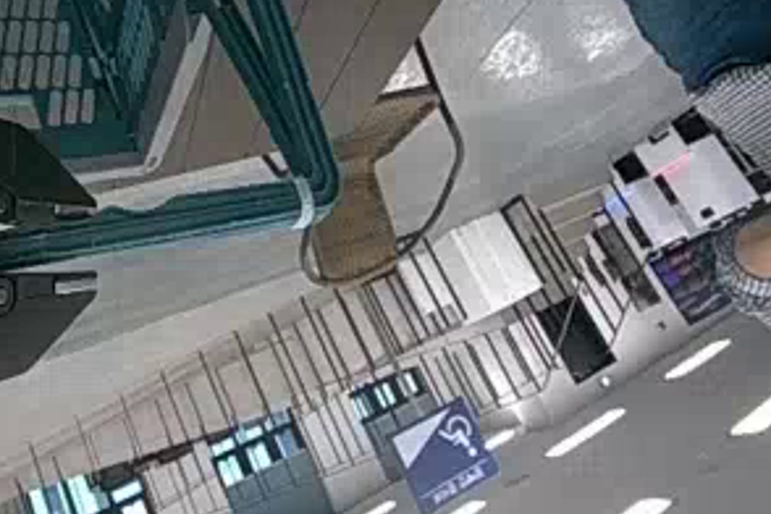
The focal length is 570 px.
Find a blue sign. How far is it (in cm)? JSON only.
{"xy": [447, 462], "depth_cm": 369.3}
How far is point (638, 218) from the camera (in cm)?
575.1
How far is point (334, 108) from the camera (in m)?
0.713
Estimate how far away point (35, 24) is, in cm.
28.4
